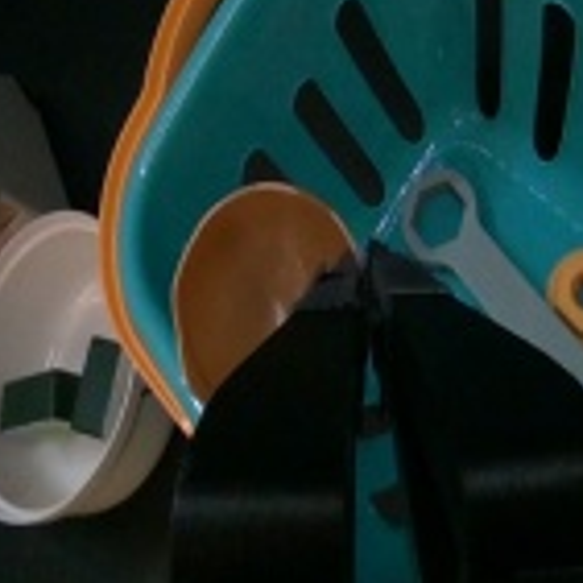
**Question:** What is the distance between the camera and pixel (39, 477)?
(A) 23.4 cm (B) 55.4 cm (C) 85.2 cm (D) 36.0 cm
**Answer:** (D) 36.0 cm

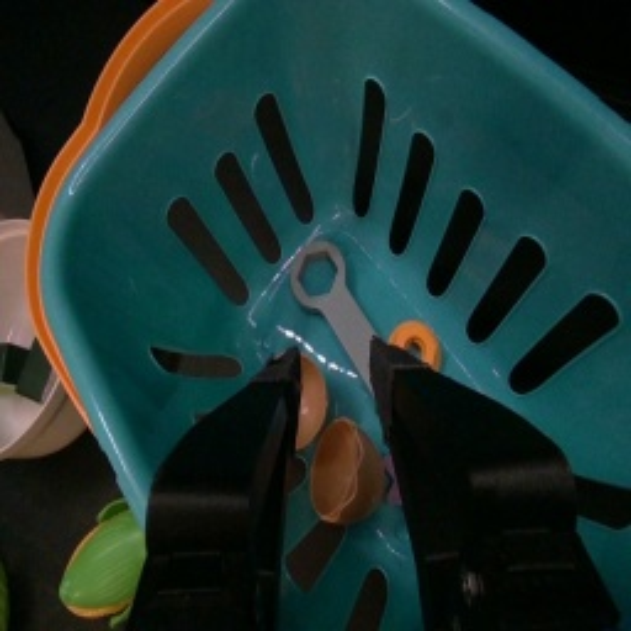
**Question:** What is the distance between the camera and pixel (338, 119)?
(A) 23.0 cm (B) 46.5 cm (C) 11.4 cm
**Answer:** (A) 23.0 cm

